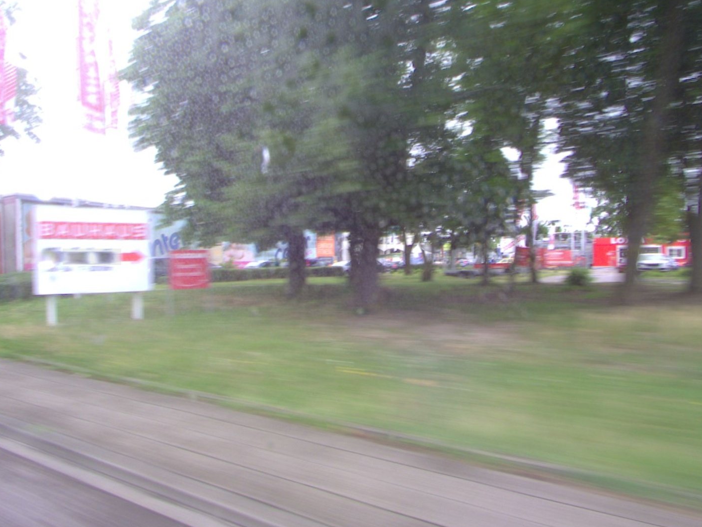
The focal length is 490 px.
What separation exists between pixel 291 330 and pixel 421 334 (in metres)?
2.60

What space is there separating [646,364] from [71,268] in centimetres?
1179

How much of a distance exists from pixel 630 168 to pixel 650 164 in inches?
58.6

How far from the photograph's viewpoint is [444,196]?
1169 cm

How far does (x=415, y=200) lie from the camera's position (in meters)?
10.3

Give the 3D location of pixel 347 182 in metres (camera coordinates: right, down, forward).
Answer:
(-0.06, -1.32, 8.26)

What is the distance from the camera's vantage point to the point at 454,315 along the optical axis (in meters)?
12.3

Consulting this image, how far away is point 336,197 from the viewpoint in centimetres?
864

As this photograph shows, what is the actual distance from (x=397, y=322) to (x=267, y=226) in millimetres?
3595

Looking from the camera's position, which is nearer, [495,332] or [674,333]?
[674,333]

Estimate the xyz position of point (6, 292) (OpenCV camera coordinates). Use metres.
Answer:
(-11.35, 0.91, 15.90)

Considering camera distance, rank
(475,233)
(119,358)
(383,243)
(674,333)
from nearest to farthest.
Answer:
(119,358), (674,333), (383,243), (475,233)

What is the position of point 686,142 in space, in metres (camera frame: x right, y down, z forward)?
(12.44, -4.28, 18.28)

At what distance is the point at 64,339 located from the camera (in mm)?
8141

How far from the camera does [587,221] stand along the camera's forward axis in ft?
254

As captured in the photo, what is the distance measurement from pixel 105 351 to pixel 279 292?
12.0m

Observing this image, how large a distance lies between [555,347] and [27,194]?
45.4 metres

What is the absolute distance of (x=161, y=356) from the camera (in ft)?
22.3

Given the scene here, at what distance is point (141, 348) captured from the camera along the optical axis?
754 cm

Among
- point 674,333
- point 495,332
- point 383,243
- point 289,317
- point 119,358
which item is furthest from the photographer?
point 383,243

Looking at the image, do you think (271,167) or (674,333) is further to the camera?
(271,167)

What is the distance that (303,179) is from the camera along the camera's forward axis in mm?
9731

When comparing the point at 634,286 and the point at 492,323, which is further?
the point at 634,286
